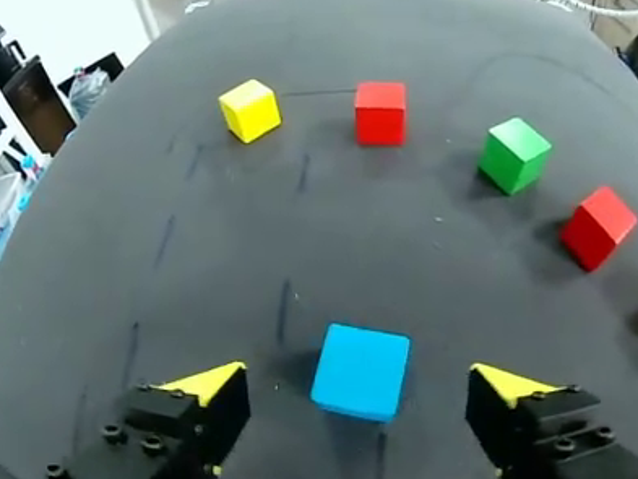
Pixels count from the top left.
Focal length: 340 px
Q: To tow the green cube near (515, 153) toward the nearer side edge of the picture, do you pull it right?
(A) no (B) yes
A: B
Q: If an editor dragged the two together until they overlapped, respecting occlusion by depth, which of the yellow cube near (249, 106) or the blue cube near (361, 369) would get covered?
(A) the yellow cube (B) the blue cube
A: A
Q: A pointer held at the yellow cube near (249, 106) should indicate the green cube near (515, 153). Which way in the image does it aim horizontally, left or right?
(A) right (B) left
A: A
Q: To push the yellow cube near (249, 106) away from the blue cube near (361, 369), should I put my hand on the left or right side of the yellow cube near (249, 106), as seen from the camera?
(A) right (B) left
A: A
